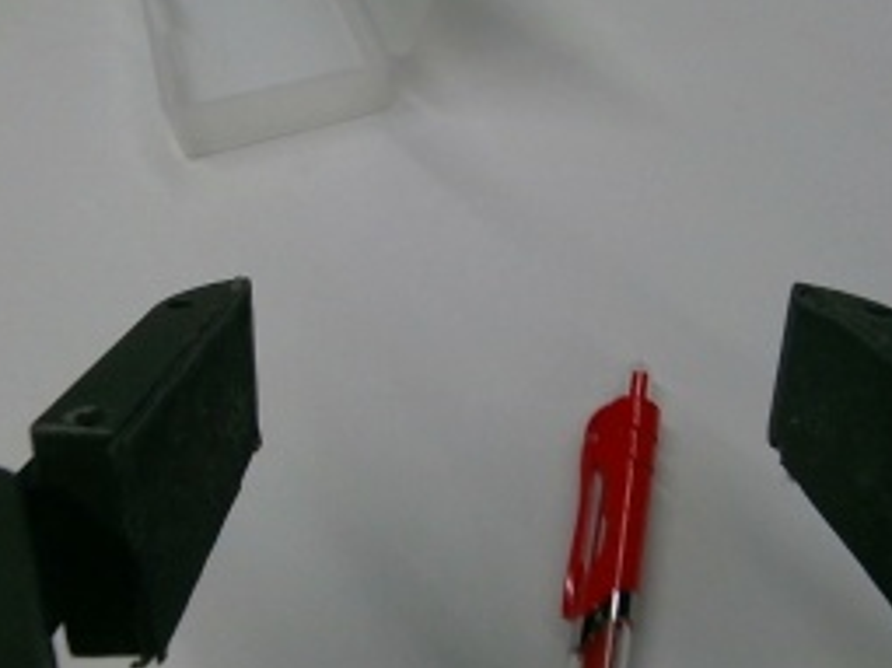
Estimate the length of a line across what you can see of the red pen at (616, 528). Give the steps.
True span ≈ 1.4 cm
Opposite edges: (575, 523), (645, 532)
Span in pixels = √((645 − 575)² + (532 − 523)²) = 71 px
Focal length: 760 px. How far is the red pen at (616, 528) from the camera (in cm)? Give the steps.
Depth = focal length × true span ÷ span in pixels = 760 × 1.4 ÷ 71 = 15.0 cm
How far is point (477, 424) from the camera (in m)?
0.182
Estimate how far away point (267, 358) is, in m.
0.196
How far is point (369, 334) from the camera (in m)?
0.199
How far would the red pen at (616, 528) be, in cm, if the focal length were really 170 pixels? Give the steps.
Depth = focal length × true span ÷ span in pixels = 170 × 1.4 ÷ 71 = 3.4 cm
